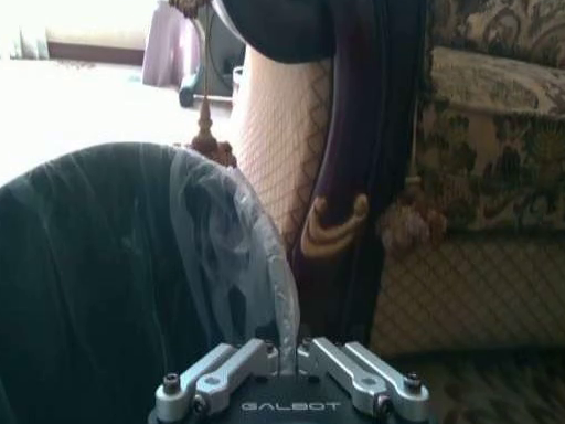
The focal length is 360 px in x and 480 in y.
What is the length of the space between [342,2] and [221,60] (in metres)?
1.790

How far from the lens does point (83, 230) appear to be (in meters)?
0.225

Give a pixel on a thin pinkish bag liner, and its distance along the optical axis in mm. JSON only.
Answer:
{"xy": [235, 244], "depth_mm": 215}

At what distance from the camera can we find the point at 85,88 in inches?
81.99

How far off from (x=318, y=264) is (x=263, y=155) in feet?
0.956

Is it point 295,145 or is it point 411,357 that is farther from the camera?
point 411,357

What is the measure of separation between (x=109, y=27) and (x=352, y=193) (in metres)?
2.790

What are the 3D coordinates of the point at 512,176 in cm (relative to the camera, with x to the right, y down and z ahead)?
(33.6, -3.9, 54.7)

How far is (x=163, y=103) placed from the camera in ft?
6.658

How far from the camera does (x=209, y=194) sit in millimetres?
223

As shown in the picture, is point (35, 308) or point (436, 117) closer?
point (35, 308)

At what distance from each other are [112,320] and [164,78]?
2354 millimetres

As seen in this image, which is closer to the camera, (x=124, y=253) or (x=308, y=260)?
(x=124, y=253)

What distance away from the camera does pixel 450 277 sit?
0.670 metres

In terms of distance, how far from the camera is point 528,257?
2.264 ft

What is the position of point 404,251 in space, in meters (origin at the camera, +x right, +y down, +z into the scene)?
(0.179, 0.044, 0.543)

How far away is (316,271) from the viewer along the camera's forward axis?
585 millimetres

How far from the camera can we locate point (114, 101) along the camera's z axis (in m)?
1.967
